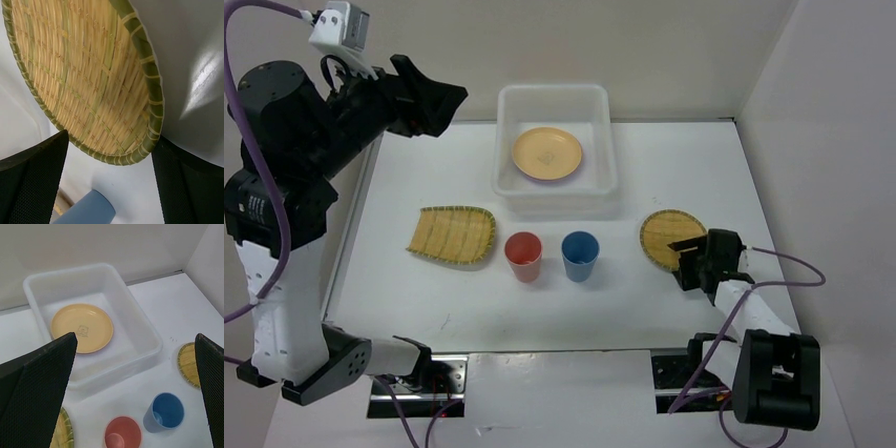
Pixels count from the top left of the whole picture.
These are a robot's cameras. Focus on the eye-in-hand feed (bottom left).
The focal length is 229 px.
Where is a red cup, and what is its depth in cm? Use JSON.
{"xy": [122, 440], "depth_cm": 57.7}
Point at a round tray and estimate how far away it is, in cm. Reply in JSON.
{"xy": [187, 364], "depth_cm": 79.5}
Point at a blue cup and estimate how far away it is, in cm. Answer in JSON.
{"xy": [166, 412], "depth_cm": 62.3}
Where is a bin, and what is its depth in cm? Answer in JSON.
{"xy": [152, 343], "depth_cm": 71.2}
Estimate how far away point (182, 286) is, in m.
1.064
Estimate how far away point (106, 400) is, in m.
0.660
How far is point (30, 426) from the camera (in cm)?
9.2
